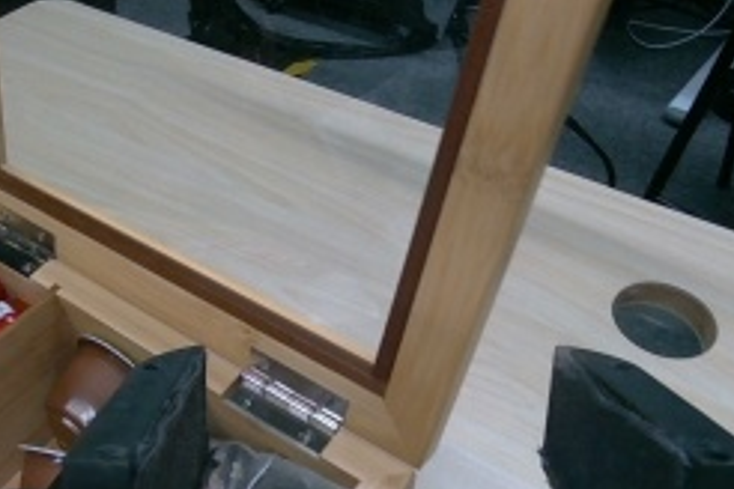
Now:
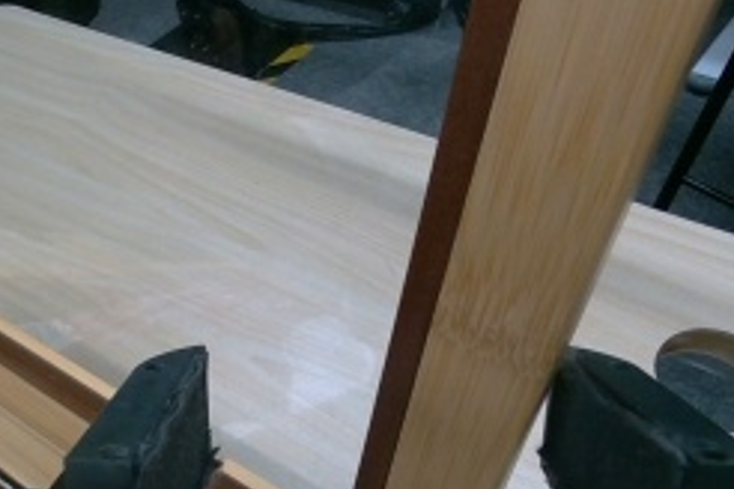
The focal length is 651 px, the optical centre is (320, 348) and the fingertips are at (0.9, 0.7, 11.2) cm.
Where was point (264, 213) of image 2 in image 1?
[295, 180]
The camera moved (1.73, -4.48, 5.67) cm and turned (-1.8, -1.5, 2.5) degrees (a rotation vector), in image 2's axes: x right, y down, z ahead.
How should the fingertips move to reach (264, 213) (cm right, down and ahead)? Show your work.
Same point in image 1: (295, 180)
Lens distortion: small
Corrected for the turn = (295, 180) rotated by (1.8, 1.5, -2.5) degrees = (304, 159)
Parallax in y = 159 - 213 = -54 px
Pixels from centre = 159 - 348 = -189 px
Depth = (focal length * move down - pixels from centre * move ahead) / parallax = (651 * (-4.48) - (-189) * 5.67) / (-54) = (-2916.48 - (-1071.63)) / (-54) = -1844.85 / (-54) = 34.2 cm
Right of the camera = (x - centre x) * depth / focal length = (264 - 320) * 34.2 / 651 = -2.9 cm
Down from the camera = (y - centre y) * depth / focal length = (213 - 348) * 34.2 / 651 = -7.1 cm
Offset = (right, down, depth) - fingertips = (-2.9, -7.1, 34.2) - (0.9, 0.7, 11.2) = (-3.8, -7.8, 23.0) cm
Between the fingers? no
